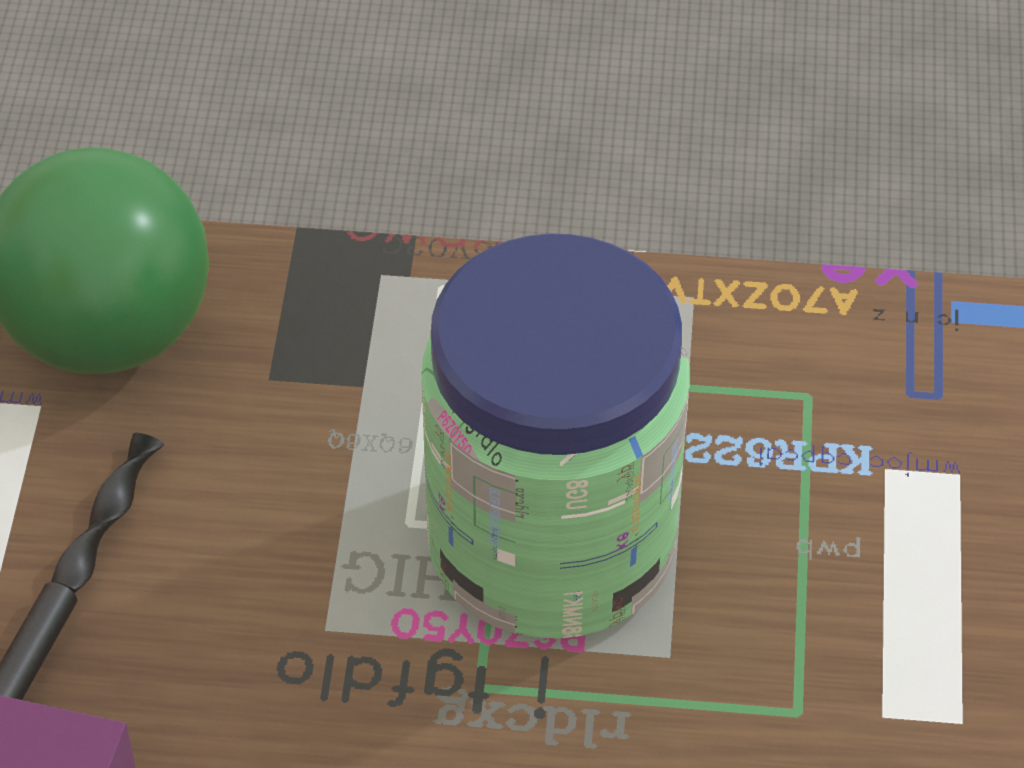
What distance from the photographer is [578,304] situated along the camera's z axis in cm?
71.6

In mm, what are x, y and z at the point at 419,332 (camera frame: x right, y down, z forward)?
(-28, -16, 840)

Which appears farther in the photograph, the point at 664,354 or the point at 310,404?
the point at 310,404

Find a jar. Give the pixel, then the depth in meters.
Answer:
(554, 434), 0.696 meters

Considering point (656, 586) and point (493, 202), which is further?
point (493, 202)

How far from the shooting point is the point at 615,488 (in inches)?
28.17

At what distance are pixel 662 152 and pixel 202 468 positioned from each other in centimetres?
138.6

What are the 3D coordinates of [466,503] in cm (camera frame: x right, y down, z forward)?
(-1.2, 3.2, 73.0)

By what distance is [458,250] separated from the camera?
86.0 centimetres

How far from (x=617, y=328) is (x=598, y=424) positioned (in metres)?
0.03

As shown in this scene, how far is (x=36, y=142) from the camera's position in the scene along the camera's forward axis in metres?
2.17

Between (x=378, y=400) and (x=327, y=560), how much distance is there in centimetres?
5.9

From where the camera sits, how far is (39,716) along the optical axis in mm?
690

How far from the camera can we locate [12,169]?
2.15 m

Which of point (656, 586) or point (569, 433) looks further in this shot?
point (656, 586)

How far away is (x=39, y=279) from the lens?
0.78 m

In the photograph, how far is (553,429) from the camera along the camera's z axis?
2.278ft
